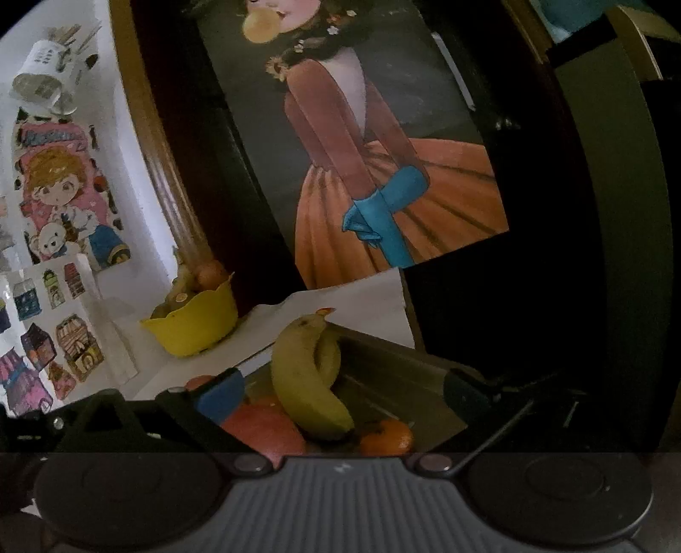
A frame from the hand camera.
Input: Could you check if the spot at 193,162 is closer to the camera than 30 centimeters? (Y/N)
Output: N
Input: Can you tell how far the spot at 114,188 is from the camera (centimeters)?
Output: Looks like 55.5 centimeters.
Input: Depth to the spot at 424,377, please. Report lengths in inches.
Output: 8.6 inches from the camera.
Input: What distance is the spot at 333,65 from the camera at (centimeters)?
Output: 68.0 centimeters from the camera.
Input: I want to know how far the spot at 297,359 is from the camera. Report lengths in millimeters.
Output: Looks like 246 millimeters.
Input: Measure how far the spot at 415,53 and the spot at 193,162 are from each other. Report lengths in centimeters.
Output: Around 65.5 centimeters.
